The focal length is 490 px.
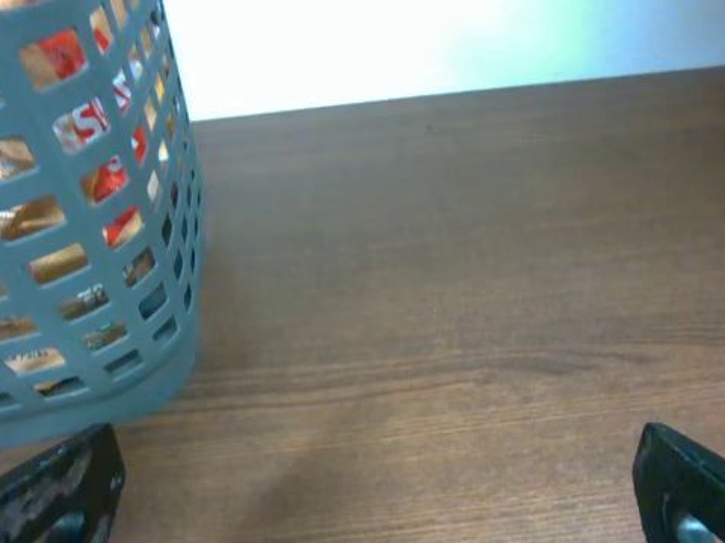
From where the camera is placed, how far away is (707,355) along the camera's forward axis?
10.83 inches

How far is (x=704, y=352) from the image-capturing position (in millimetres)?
277

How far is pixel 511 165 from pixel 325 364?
274mm

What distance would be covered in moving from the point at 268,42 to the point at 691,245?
18.25 inches

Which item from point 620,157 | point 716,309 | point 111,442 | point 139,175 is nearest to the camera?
point 111,442

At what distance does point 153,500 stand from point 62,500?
0.642 ft

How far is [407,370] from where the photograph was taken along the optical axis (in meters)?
0.289

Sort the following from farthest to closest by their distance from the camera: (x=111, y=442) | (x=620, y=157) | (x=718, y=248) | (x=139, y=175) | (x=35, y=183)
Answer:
(x=620, y=157) → (x=718, y=248) → (x=139, y=175) → (x=35, y=183) → (x=111, y=442)

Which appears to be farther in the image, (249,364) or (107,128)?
(249,364)

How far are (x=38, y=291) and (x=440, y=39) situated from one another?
1.645 ft

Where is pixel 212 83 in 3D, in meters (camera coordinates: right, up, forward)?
(-0.173, 0.218, 0.573)

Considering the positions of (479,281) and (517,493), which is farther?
(479,281)

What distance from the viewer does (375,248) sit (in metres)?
0.379

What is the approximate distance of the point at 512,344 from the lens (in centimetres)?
29.6

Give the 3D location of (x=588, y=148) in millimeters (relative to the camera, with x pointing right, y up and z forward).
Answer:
(220, 120, 466)

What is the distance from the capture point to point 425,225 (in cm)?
39.6

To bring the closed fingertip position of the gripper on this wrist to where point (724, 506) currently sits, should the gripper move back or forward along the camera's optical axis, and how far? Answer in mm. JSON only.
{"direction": "back", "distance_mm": 27}

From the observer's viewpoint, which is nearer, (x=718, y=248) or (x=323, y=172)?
(x=718, y=248)

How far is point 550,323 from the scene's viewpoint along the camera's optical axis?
0.305 meters

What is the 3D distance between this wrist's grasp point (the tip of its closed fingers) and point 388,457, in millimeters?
166

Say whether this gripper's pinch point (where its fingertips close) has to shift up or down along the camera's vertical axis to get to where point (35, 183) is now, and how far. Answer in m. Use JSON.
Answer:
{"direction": "up", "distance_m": 0.065}

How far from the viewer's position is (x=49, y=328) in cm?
21.5

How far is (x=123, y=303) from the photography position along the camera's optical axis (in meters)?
0.228

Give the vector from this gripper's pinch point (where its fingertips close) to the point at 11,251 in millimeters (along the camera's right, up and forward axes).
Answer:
(-131, 42, 87)

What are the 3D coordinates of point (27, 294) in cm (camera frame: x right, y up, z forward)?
(-13.2, -0.9, 19.9)

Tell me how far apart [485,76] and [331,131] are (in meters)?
0.208

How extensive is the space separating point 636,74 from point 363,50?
346 millimetres
